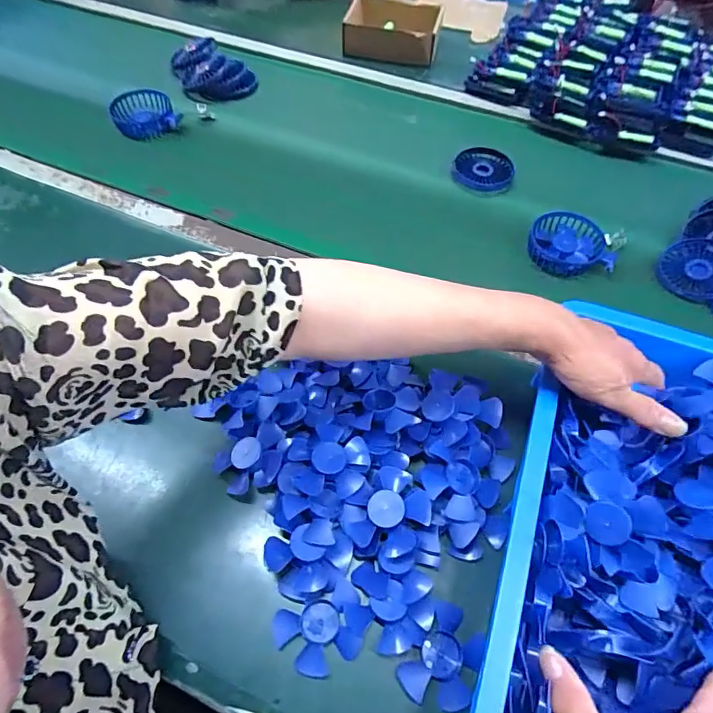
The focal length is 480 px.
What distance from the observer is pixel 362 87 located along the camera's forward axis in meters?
0.814

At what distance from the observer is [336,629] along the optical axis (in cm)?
38.9

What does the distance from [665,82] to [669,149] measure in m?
0.121

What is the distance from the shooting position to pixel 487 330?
1.210 ft

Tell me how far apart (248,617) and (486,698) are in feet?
0.654

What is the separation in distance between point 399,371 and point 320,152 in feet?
1.308

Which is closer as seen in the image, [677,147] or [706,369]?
[706,369]

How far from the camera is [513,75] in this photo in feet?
2.576

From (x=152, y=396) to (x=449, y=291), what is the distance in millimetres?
229

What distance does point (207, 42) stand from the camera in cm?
80.3

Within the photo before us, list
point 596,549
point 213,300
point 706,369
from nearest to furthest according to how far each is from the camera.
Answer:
point 213,300
point 596,549
point 706,369

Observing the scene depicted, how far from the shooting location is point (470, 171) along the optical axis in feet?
2.270

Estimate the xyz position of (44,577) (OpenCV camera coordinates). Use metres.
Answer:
(-0.169, 0.120, 0.261)

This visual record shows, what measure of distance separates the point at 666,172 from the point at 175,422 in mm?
777

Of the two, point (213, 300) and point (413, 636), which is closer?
point (213, 300)

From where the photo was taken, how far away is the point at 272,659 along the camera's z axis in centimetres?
38.8

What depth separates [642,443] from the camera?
41.1 centimetres

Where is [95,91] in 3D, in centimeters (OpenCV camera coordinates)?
(-41.0, -41.5, 75.6)

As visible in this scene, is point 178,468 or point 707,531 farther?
point 178,468

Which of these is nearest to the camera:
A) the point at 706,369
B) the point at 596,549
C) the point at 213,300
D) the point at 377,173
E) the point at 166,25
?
the point at 213,300

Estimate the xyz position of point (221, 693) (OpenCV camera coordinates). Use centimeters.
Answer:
(-10.3, 25.8, 36.9)

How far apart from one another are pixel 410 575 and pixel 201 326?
0.873ft

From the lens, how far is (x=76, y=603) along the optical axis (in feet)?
0.928
